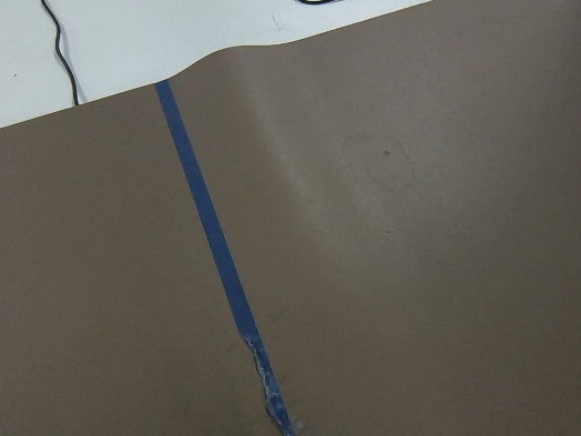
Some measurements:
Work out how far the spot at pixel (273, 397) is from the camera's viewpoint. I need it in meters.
Around 0.263 m
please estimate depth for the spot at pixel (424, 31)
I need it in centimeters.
Around 38.6 cm
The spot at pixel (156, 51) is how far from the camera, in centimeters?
Around 53.1 cm
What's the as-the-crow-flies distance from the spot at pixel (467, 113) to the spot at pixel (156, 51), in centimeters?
Around 32.8 cm
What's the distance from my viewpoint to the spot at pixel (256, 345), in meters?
Around 0.277 m
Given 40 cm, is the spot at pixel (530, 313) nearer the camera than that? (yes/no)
Yes
